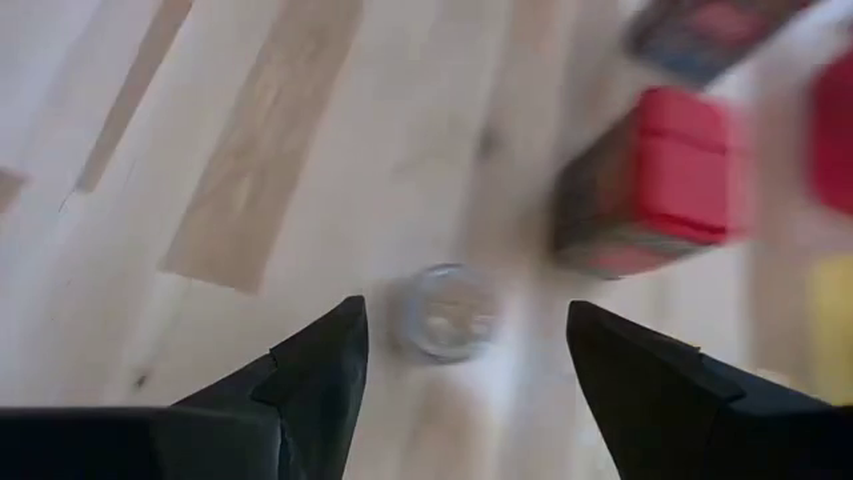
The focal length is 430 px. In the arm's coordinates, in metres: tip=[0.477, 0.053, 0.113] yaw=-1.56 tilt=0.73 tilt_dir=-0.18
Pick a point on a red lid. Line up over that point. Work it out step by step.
Red lid: pixel (683, 155)
Going straight down, the gripper lands at: (413, 361)
Gap right in the image ≈ 0.097 m
Gap up in the image ≈ 0.074 m
Image right, in the arm's axes = (cos(yaw), sin(yaw)) = (cos(-1.56), sin(-1.56)) = (0.011, -1.000)
Image up, in the arm's axes = (-sin(yaw), cos(yaw)) = (1.000, 0.011)
Move = gap right × image right + gap up × image up = 0.097 × (0.011, -1.000) + 0.074 × (1.000, 0.011) = (0.075, -0.096) m
New position = tip + move = (0.477, 0.053) + (0.075, -0.096) = (0.552, -0.043) m
Distance to move = √(0.075² + (-0.096)²) = 0.122 m
Lined up before the move (within 0.02 m)? 0.122 ≥ 0.02, so no
